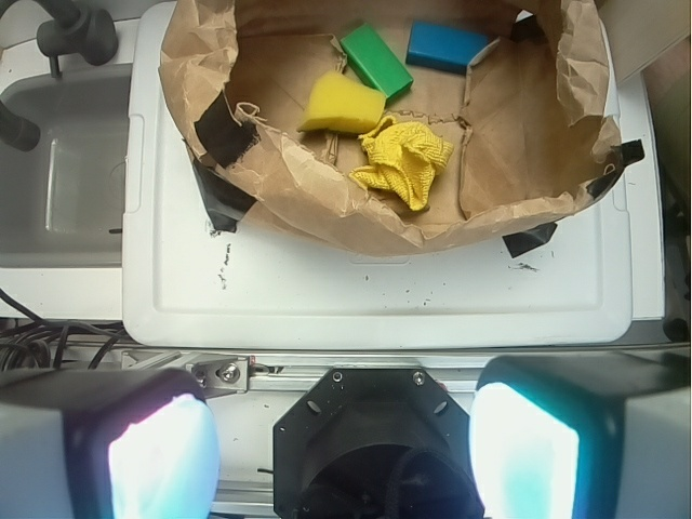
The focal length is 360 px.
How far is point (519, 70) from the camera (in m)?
0.280
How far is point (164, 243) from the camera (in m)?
0.291
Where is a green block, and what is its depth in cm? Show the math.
Location: (374, 60)
Edge pixels: (350, 33), (400, 93)
Size in pixels = sqrt((400 - 350)^2 + (93 - 33)^2) = 78 px
Actual size ≈ 6.4 cm
Distance from the camera = focal length * actual size / size in pixels = 360 * 6.4 / 78 = 29.5 cm
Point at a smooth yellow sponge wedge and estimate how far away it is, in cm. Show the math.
Location: (341, 105)
Edge pixels: (309, 98), (378, 124)
Size in pixels = sqrt((378 - 309)^2 + (124 - 98)^2) = 74 px
Actual size ≈ 5.4 cm
Distance from the camera = focal length * actual size / size in pixels = 360 * 5.4 / 74 = 26.3 cm
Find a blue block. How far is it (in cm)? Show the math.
Location: (450, 47)
Edge pixels: (408, 41), (477, 55)
Size in pixels = sqrt((477 - 408)^2 + (55 - 41)^2) = 70 px
Actual size ≈ 5.6 cm
Distance from the camera = focal length * actual size / size in pixels = 360 * 5.6 / 70 = 28.8 cm
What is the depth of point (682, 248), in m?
0.279
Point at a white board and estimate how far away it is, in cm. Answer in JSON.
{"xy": [378, 281], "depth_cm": 28.4}
